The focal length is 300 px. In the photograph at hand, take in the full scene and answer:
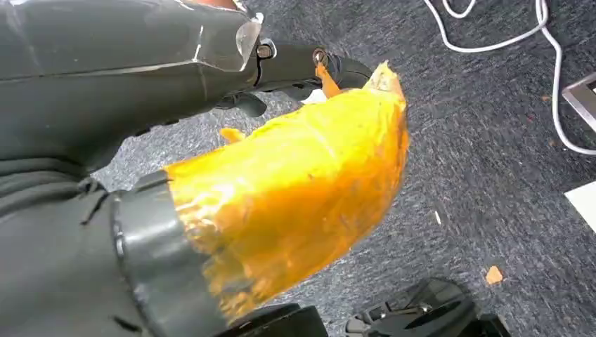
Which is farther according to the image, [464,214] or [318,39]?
[318,39]

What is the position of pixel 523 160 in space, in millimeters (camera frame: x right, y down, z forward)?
(376, -17, 509)

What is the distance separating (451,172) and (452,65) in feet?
0.71

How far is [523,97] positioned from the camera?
527 millimetres

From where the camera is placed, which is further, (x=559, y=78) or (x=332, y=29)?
(x=332, y=29)

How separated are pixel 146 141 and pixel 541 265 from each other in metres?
1.11

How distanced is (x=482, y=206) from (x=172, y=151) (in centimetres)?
86.2

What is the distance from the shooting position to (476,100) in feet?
1.85

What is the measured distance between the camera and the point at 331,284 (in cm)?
63.2

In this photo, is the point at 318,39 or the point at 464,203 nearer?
the point at 464,203

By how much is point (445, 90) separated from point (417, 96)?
0.05 metres

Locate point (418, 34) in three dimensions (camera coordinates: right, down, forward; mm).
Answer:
(249, -294, 645)

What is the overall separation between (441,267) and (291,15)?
0.73 metres

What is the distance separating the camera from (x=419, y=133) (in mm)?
604

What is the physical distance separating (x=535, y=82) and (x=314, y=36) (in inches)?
19.53

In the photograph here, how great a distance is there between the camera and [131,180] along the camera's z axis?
104.6 centimetres

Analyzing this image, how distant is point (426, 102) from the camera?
1.996ft

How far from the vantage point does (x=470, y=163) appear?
21.58 inches

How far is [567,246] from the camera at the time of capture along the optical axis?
46.3 cm

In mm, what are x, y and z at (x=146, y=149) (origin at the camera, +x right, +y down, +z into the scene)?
(-538, -70, 1029)

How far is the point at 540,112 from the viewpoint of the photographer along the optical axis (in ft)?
1.68
